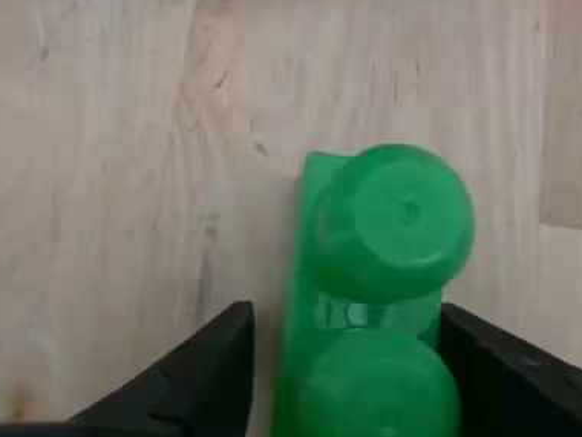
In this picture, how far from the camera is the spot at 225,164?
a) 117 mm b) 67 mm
a
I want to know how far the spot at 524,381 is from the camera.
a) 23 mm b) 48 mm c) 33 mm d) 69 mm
d
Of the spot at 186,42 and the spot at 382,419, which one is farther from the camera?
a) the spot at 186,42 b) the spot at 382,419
a
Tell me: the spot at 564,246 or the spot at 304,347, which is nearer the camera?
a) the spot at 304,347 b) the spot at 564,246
a
